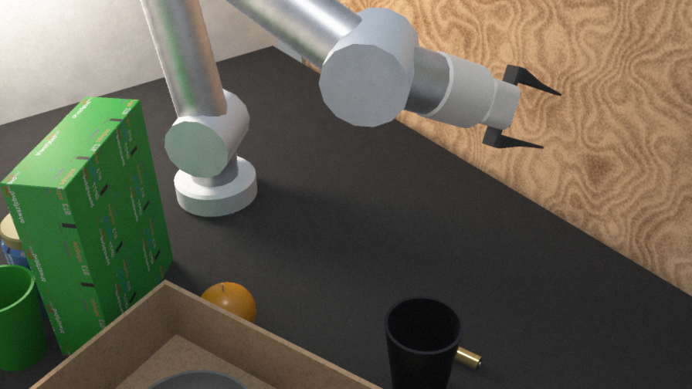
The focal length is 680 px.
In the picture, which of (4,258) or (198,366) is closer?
(198,366)

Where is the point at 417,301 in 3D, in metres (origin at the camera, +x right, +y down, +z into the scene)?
(0.067, 0.101, 0.639)

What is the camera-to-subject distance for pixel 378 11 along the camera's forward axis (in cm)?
64.8

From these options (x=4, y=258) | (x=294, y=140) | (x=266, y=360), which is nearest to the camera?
(x=266, y=360)

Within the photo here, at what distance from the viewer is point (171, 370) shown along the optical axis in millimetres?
682

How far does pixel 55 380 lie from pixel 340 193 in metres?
0.45

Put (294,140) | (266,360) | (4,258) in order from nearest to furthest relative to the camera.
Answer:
1. (266,360)
2. (4,258)
3. (294,140)

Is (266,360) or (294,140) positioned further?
(294,140)

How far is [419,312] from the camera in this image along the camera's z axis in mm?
646

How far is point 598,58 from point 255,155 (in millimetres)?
493

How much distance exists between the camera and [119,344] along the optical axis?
64.9 centimetres

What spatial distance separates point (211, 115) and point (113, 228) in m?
0.22

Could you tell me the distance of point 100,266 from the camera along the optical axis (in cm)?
64.3

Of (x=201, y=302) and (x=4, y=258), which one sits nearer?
(x=201, y=302)

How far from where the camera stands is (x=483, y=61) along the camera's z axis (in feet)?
3.31

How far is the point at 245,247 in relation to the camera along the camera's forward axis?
2.762ft

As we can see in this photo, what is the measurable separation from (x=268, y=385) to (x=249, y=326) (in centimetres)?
7.4

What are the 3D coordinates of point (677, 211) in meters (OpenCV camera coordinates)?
(0.406, 0.021, 0.832)

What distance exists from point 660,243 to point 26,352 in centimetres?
75.2

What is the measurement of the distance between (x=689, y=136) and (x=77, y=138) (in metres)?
0.67

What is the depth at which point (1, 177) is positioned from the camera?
975 millimetres

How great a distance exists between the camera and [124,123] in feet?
2.19

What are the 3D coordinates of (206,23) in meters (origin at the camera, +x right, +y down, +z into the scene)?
(-0.254, -0.312, 1.237)
